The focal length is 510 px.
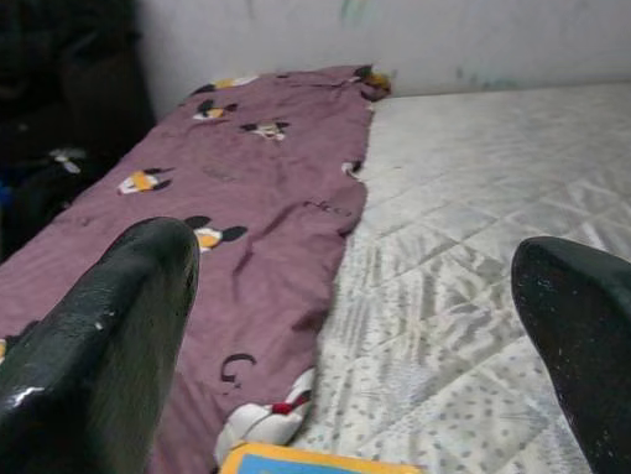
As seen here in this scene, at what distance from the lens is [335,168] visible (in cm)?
99.7

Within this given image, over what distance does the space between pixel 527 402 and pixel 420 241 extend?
32.0 centimetres

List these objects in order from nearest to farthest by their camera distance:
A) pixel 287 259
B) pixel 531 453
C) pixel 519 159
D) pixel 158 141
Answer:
pixel 531 453
pixel 287 259
pixel 519 159
pixel 158 141

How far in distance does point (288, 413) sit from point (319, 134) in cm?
78.9

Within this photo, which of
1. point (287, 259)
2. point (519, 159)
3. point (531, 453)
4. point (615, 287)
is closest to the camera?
point (615, 287)

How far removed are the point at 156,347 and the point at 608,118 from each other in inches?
49.29

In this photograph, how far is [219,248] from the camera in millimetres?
821

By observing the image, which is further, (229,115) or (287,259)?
(229,115)

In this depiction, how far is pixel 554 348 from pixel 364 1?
4.661 feet

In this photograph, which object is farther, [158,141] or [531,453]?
[158,141]

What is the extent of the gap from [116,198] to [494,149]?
788 millimetres

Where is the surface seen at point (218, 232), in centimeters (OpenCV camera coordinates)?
(-16.7, -0.8, 86.9)

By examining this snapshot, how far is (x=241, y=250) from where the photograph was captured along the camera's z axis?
78.7 cm

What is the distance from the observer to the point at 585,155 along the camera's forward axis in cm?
95.6

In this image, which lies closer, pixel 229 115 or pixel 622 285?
pixel 622 285

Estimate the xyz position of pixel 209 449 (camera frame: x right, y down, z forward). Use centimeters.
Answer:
(-10.1, 20.4, 49.3)

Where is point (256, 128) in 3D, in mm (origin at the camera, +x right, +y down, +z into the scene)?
(-146, -269, 1243)

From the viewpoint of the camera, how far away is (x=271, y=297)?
26.41 inches

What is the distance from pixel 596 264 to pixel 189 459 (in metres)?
0.47

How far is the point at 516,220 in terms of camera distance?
79.4cm

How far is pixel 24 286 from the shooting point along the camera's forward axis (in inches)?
31.63

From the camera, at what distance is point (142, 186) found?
1074 millimetres

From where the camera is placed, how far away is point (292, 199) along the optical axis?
907 mm
